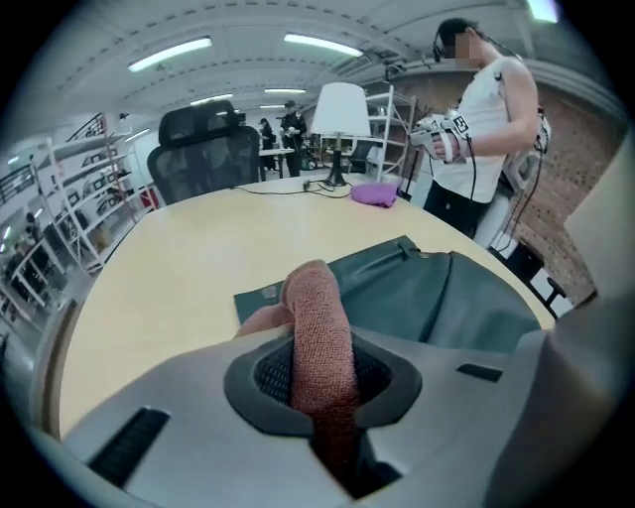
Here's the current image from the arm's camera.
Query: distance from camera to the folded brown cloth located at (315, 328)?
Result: 3.0 in
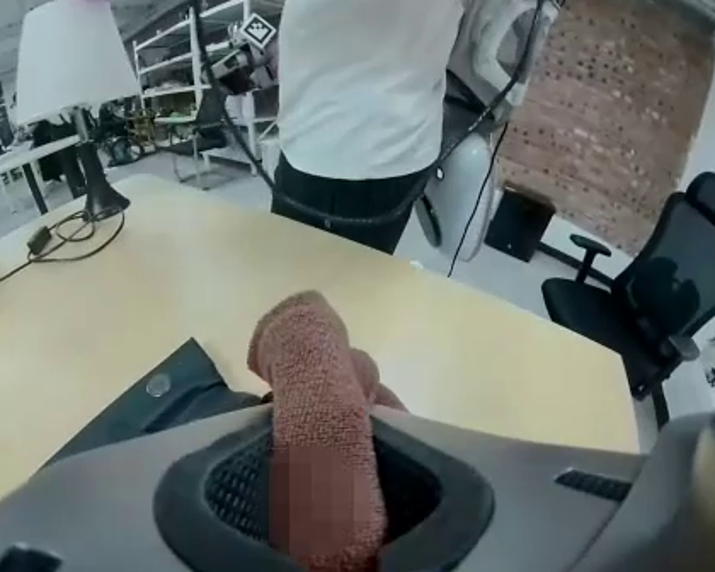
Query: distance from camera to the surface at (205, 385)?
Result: 6.1 in
